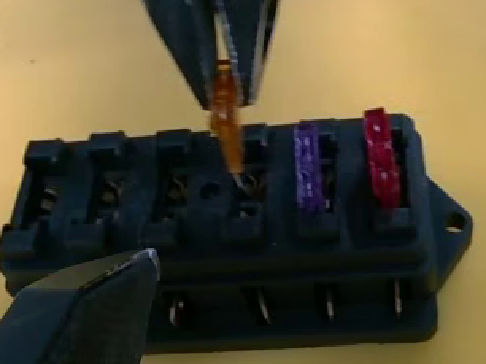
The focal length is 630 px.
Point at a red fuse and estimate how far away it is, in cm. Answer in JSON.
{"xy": [383, 167], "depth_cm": 12.0}
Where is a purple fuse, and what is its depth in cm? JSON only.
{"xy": [305, 132], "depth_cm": 13.0}
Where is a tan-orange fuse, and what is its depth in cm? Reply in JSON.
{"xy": [224, 124], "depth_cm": 11.8}
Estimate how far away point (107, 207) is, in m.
0.139
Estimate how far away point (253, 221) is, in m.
0.124
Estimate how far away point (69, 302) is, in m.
0.074
